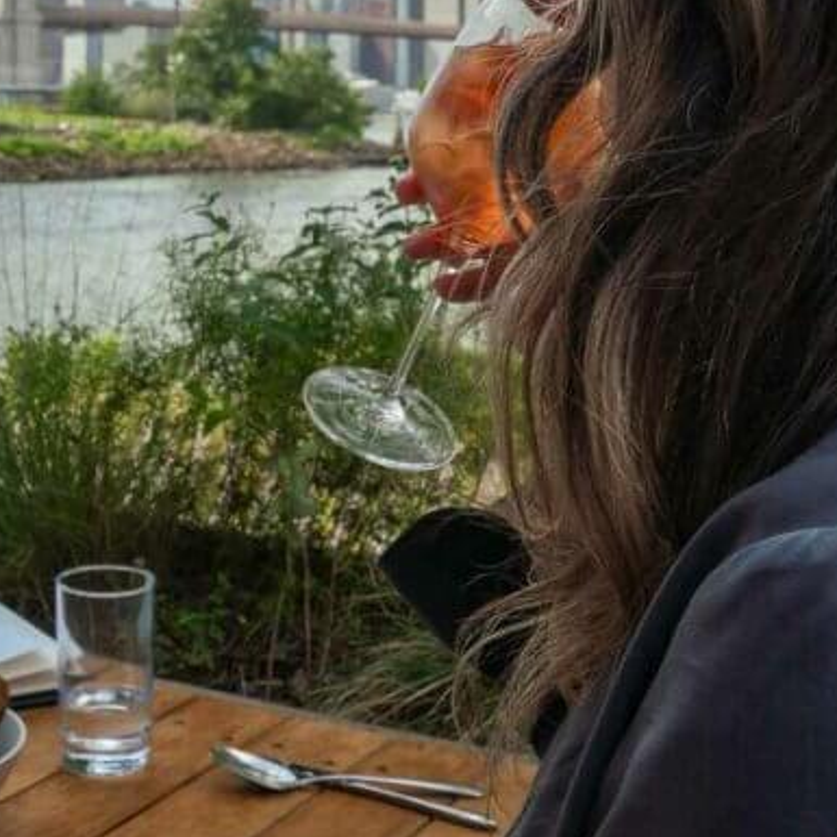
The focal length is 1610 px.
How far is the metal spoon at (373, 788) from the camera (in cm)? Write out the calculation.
Opposite edges: (218, 763), (492, 812)
Actual size parallel to the image plane ≈ 26.2 cm
Apparent size = √((492 - 218)² + (812 - 763)²) = 278 px
Distance from the camera = focal length · actual size / apparent size = 1610 · 26.2 / 278 = 151.7 cm
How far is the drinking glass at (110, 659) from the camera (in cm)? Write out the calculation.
Opposite edges: (104, 564), (104, 778)
Actual size parallel to the image plane ≈ 19.9 cm
Apparent size = 778 - 564 = 214 px
Distance from the camera = focal length · actual size / apparent size = 1610 · 19.9 / 214 = 149.7 cm
